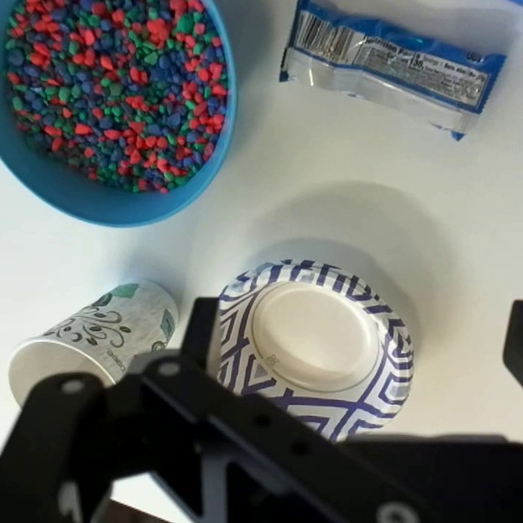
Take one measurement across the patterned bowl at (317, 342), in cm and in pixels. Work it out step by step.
Physical size ≈ 14.3 cm
Edge pixels: (220, 296), (408, 390)
Size in the image = √((408 − 220)² + (390 − 296)²) = 210 px
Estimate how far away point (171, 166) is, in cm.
33.6
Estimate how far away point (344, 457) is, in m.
0.080
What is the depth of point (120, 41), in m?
0.321
